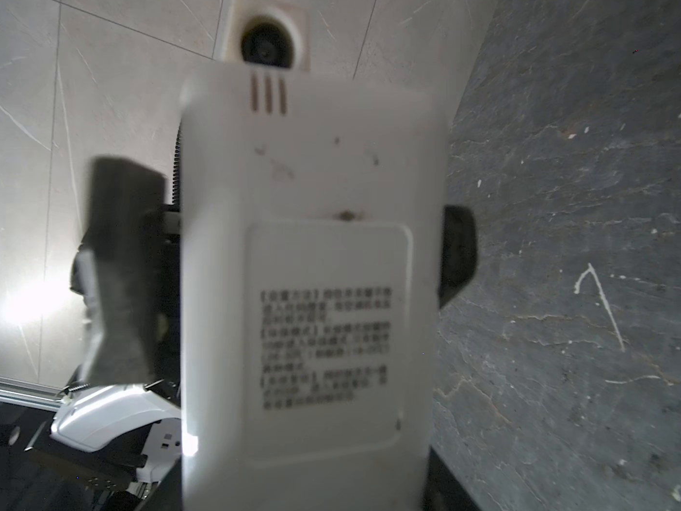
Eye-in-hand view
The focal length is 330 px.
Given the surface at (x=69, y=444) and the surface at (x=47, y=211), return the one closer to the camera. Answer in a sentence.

The nearer to the camera, of the surface at (x=69, y=444) and the surface at (x=47, y=211), is the surface at (x=69, y=444).

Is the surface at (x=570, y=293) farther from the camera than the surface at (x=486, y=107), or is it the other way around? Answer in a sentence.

Between the surface at (x=570, y=293) and the surface at (x=486, y=107), the object deeper in the scene is the surface at (x=486, y=107).

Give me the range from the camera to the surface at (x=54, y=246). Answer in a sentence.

The surface at (x=54, y=246) has a depth from the camera of 23.8 inches.

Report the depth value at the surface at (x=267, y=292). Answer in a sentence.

Relative to the camera, the surface at (x=267, y=292) sits at a depth of 2.2 inches.

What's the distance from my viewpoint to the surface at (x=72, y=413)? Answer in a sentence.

Measured from the camera, the surface at (x=72, y=413) is 10.5 inches away.

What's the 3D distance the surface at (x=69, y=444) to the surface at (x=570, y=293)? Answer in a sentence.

The direct distance between the surface at (x=69, y=444) and the surface at (x=570, y=293) works out to 18.6 inches.

